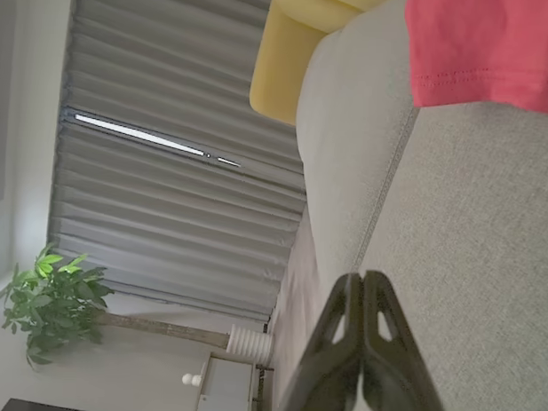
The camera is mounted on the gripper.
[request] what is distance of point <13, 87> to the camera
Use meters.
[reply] 3.610
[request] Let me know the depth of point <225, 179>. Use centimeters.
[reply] 387.2
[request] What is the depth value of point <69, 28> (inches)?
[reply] 139.0
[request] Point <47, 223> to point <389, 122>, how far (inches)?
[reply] 155.4
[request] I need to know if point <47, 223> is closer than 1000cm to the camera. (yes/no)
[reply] Yes
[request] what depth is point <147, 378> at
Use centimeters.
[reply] 327.8
